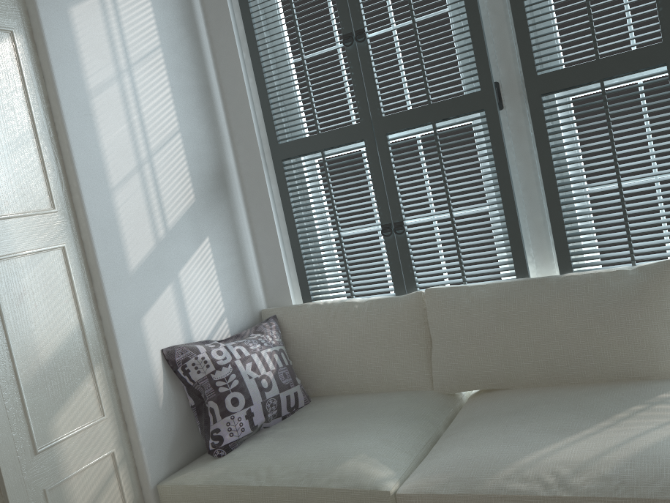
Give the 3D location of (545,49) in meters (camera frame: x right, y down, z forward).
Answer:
(0.64, -0.61, 1.96)

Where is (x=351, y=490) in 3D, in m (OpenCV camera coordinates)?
(0.04, 0.60, 1.64)

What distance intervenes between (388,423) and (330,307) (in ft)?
1.88

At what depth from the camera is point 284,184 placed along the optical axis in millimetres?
2453

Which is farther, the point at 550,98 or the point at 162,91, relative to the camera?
the point at 162,91

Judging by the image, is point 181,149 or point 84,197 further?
point 181,149

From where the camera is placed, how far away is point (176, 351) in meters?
2.08

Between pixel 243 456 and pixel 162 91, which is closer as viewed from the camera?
pixel 243 456

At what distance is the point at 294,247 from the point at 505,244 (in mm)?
797

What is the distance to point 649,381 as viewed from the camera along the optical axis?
184 cm

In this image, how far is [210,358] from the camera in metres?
2.10

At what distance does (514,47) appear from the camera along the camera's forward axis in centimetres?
205

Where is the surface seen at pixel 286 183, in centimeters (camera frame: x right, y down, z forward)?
(-18, -26, 245)

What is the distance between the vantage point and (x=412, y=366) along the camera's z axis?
2.19 m

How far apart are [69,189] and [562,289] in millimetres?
1494

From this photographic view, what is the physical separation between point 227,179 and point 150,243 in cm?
51

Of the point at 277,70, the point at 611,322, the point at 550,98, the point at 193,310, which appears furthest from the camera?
the point at 277,70

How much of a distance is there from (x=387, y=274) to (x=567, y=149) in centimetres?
74

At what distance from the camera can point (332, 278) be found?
254cm

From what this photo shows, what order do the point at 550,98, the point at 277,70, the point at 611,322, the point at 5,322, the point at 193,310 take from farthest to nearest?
the point at 277,70 → the point at 193,310 → the point at 550,98 → the point at 611,322 → the point at 5,322

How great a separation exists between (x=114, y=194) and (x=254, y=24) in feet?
2.88

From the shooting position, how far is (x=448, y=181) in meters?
2.17

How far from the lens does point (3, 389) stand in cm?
161
